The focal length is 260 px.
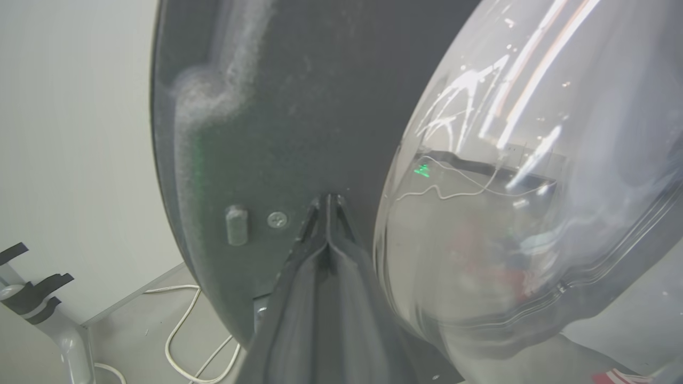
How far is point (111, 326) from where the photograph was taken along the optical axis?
26.38 inches

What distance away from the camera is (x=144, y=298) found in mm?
747

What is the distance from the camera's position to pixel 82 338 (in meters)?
0.52

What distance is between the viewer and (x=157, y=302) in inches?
28.90

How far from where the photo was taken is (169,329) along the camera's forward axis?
2.136 ft

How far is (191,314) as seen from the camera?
0.69 m

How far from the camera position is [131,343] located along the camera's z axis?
62.3 cm

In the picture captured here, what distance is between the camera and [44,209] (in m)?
0.52
